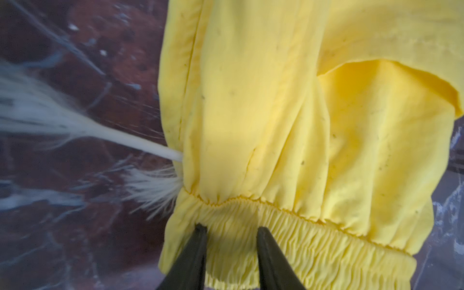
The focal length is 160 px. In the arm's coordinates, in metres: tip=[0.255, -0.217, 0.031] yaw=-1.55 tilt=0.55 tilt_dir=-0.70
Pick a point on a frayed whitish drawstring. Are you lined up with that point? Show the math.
Frayed whitish drawstring: pixel (140, 147)
Going straight down, the gripper lands at: (230, 236)
Error right in the picture ~ -0.048 m
Error up in the picture ~ 0.049 m
Picture right, in the arm's axes = (cos(yaw), sin(yaw)) = (cos(-1.55), sin(-1.55)) = (0.021, -1.000)
Picture up, in the arm's axes = (-sin(yaw), cos(yaw)) = (1.000, 0.021)
Move = error right * picture right + error up * picture up = -0.048 * (0.021, -1.000) + 0.049 * (1.000, 0.021) = (0.048, 0.049) m
Goal = tip + move = (0.255, -0.217) + (0.048, 0.049) = (0.303, -0.168) m
Distance to move = sqrt(0.048**2 + 0.049**2) = 0.069 m
Lined up (within 0.02 m)? 0.069 >= 0.02, so no
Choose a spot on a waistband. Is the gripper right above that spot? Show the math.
Waistband: pixel (314, 233)
Going straight down, the gripper lands at: (230, 236)
Error right in the picture ~ 0.053 m
Error up in the picture ~ -0.004 m
Picture right, in the arm's axes = (cos(yaw), sin(yaw)) = (cos(-1.55), sin(-1.55)) = (0.021, -1.000)
Picture up, in the arm's axes = (-sin(yaw), cos(yaw)) = (1.000, 0.021)
Move = error right * picture right + error up * picture up = 0.053 * (0.021, -1.000) + (-0.004) * (1.000, 0.021) = (-0.003, -0.053) m
Goal = tip + move = (0.255, -0.217) + (-0.003, -0.053) = (0.252, -0.270) m
Distance to move = sqrt((-0.003)**2 + (-0.053)**2) = 0.053 m
Lined up (within 0.02 m)? 0.053 >= 0.02, so no
